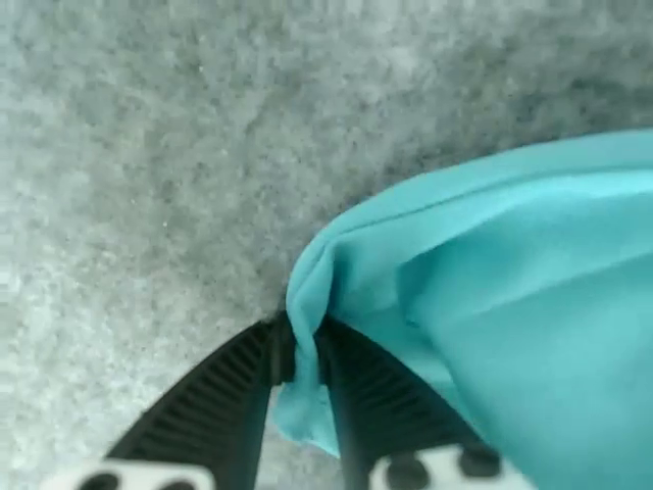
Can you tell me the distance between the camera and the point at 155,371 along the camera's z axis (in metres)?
0.128

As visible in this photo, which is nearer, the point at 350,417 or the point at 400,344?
the point at 350,417

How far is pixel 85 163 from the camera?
0.353ft

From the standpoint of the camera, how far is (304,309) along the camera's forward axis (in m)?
0.113

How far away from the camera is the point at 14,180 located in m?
0.109

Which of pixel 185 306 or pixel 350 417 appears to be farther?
pixel 185 306

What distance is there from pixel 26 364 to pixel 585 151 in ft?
0.494

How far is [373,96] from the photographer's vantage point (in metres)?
0.101

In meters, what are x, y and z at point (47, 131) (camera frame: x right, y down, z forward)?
(-0.063, -0.026, 0.105)

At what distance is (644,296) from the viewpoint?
104 mm

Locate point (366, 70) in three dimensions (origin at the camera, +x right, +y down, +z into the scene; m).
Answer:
(0.009, -0.038, 0.099)

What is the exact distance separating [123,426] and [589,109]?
147 millimetres

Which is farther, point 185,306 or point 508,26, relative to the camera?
point 185,306

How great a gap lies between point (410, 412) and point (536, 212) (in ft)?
0.166

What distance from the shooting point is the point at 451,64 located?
0.323 feet

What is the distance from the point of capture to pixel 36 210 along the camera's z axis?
0.367 feet

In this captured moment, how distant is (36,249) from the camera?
11.6 centimetres

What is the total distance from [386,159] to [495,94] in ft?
0.088

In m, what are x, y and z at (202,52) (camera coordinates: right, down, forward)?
(-0.026, -0.041, 0.098)

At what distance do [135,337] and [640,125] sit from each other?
0.133 m

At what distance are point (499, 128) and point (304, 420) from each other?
87 mm
